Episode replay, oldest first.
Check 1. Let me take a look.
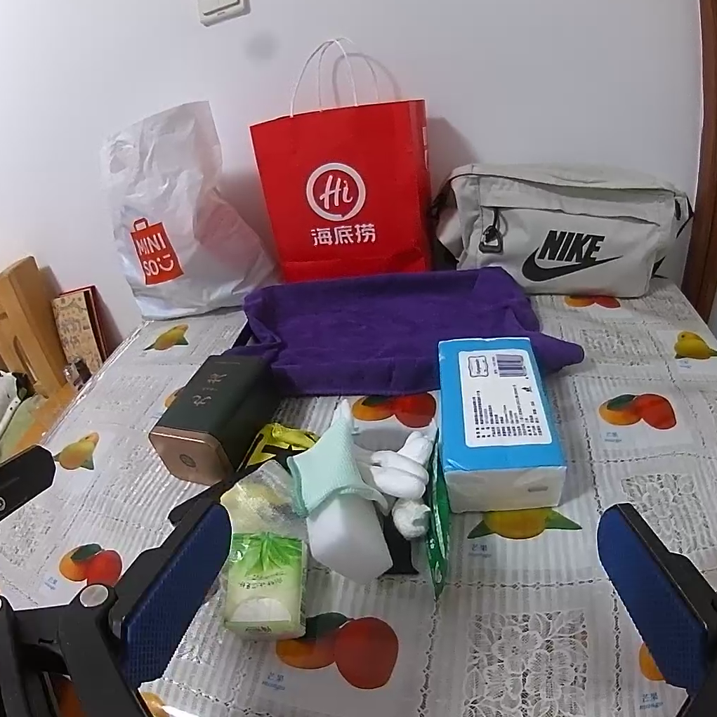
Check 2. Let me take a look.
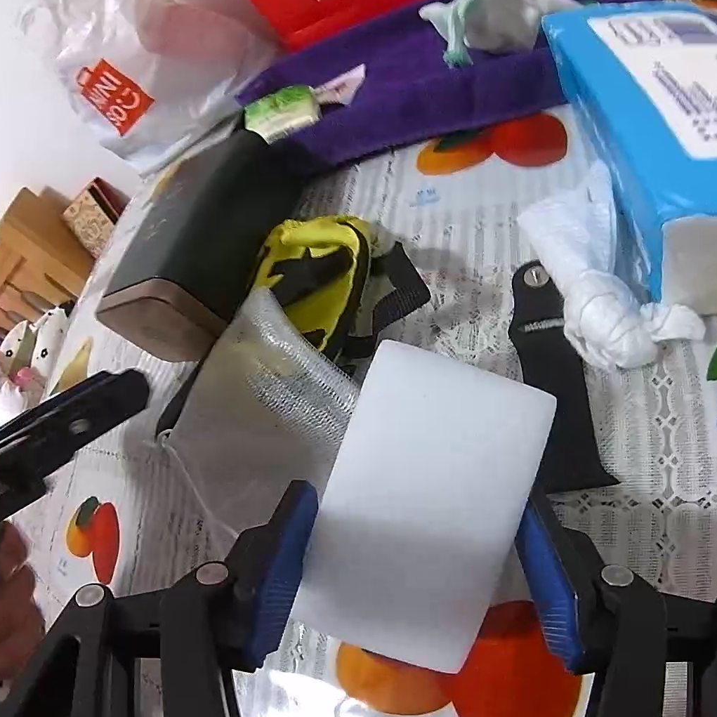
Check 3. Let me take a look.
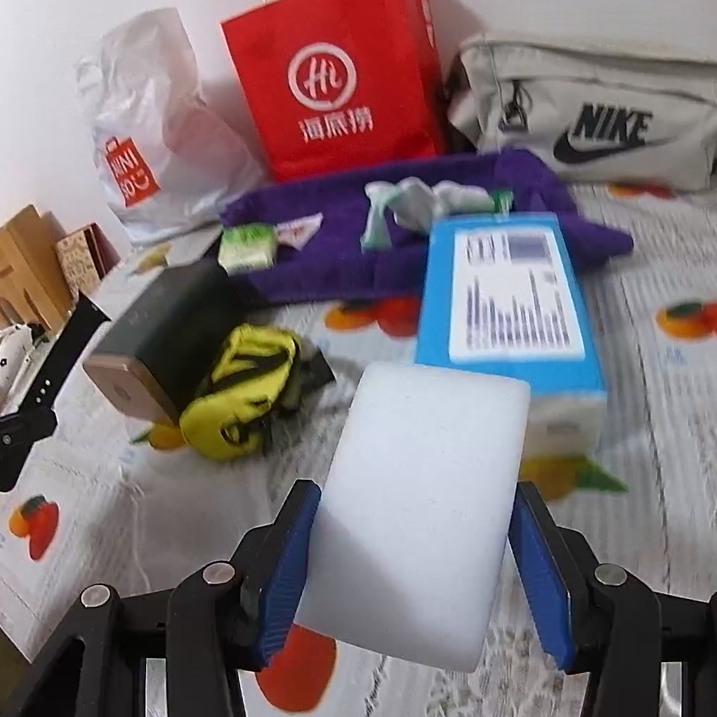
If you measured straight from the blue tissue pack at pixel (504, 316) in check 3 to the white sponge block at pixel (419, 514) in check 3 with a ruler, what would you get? About 0.133 metres, straight-line.
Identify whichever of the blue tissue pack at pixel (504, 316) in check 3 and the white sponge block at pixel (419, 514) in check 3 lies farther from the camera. The blue tissue pack is farther.
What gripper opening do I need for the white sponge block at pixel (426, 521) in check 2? Probably around 0.049 metres.
